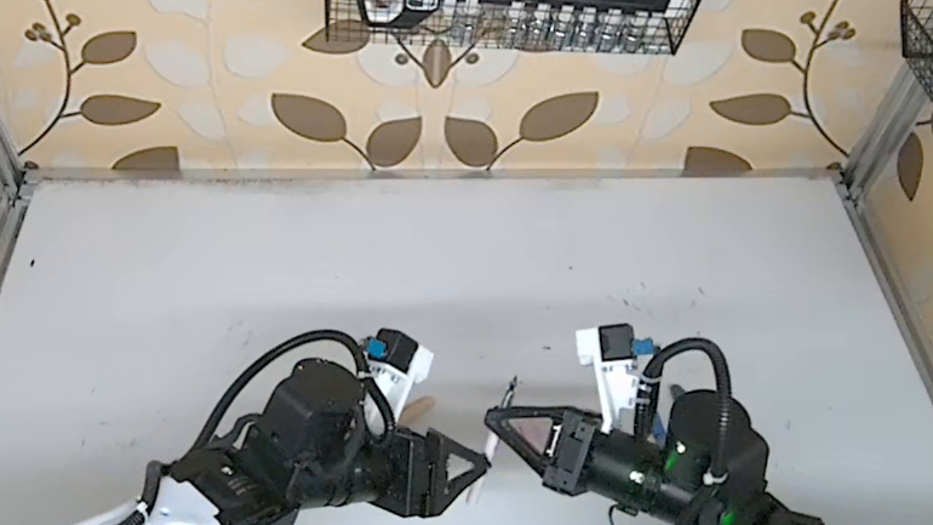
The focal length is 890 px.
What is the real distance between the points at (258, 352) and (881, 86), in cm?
88.8
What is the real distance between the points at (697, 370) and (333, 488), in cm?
53.7
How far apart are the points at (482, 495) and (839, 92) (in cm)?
74.9
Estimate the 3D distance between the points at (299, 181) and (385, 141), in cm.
13.0
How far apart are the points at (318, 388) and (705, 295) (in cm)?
63.4
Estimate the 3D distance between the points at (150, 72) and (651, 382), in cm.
73.0
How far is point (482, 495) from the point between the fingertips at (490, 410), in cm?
7.5
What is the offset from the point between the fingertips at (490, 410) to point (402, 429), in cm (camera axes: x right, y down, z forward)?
-8.0, 0.7, -5.9
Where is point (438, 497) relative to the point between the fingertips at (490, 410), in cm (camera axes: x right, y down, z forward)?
-5.2, 5.9, -7.6
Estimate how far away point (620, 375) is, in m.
0.75
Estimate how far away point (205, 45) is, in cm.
109.7
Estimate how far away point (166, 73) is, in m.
1.14
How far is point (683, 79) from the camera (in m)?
1.14
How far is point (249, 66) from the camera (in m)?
1.13
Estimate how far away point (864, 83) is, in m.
1.14
